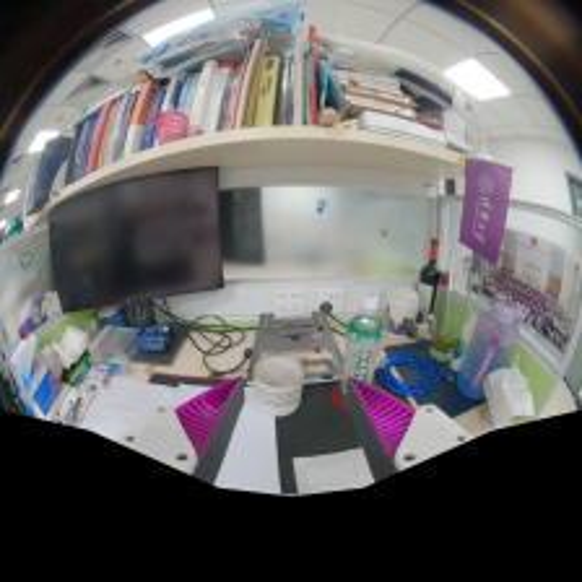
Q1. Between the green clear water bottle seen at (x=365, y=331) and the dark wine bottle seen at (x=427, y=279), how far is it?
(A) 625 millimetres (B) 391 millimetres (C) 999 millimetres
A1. B

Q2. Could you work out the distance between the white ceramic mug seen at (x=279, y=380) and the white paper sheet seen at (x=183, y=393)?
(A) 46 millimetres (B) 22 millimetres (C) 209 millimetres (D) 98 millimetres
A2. C

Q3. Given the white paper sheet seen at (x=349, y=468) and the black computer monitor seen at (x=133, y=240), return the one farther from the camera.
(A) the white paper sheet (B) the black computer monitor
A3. B

